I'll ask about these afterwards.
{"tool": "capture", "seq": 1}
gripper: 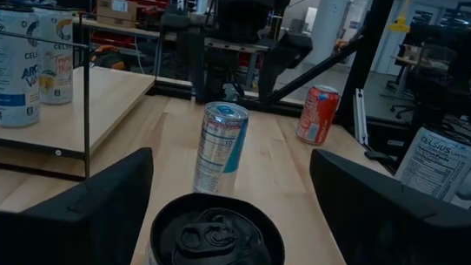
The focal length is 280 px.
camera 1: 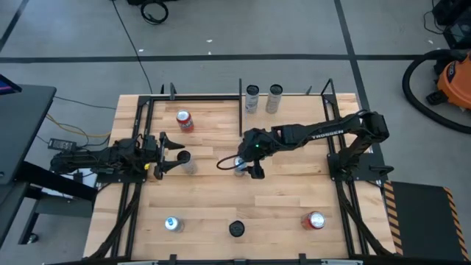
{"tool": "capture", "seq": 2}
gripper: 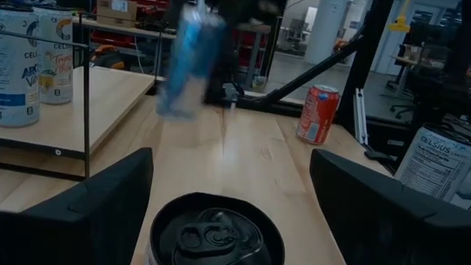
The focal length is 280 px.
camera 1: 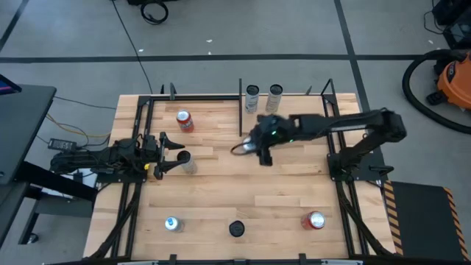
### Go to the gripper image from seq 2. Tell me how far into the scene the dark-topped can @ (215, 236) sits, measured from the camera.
11.3 cm

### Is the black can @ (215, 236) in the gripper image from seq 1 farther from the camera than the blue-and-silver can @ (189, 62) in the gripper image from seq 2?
No

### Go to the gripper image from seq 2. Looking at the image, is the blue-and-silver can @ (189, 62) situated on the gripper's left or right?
Left

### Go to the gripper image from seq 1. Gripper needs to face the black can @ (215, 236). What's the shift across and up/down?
0.9 cm to the left, then 3.0 cm down

